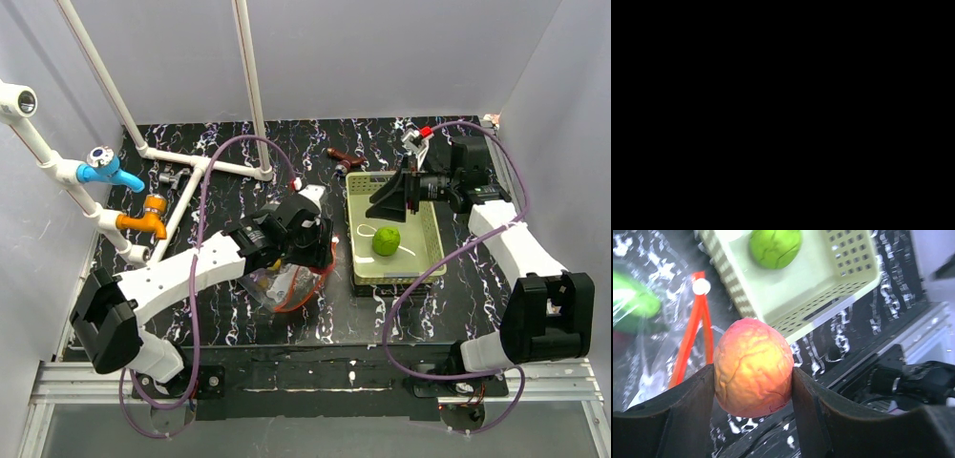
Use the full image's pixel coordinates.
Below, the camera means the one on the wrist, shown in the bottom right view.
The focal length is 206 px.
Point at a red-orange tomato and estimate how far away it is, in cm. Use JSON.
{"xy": [753, 367], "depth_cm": 12.0}
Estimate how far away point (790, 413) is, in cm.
37.5
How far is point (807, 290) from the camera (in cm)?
35.1
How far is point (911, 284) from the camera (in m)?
0.460
